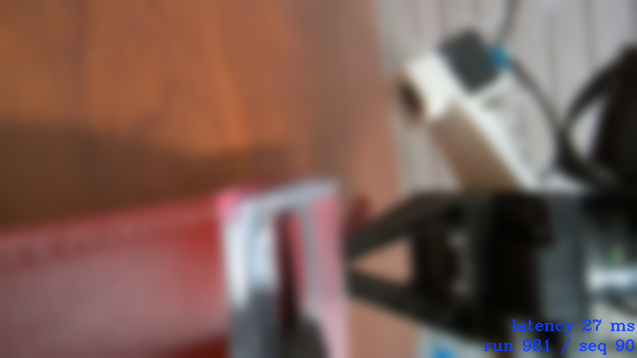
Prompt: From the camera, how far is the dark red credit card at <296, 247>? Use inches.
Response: 3.8 inches

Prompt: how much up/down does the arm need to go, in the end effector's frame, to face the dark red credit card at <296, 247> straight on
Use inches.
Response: up 0.9 inches

